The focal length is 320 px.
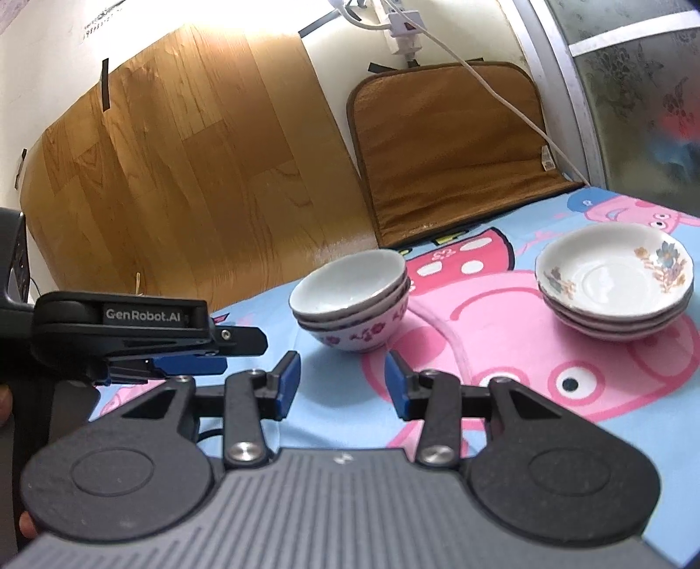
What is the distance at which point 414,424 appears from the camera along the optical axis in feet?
0.530

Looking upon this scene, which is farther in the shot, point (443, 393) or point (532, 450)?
point (443, 393)

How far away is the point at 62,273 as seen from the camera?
0.580 meters

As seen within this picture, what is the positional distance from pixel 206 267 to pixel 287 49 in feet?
1.409

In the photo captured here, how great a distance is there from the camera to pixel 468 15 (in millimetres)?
433

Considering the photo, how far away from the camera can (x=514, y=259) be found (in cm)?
28.3

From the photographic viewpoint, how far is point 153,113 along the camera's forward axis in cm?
48.3

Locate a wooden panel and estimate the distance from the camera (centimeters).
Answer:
(174, 175), 52.8 centimeters

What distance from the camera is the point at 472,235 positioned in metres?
0.398

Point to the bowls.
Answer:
(352, 302)

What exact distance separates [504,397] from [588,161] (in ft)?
2.137

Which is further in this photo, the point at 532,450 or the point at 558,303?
the point at 558,303

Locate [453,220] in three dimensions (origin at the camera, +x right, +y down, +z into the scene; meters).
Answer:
(0.161, -0.085, 0.439)

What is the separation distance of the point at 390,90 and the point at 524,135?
26.5 cm

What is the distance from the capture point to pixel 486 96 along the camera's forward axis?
468 mm

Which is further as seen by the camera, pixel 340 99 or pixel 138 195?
pixel 138 195

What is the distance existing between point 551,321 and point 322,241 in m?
0.437

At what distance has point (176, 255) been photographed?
0.580 meters

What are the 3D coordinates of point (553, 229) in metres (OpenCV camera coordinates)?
(0.239, -0.057, 0.305)

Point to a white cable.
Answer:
[519, 114]
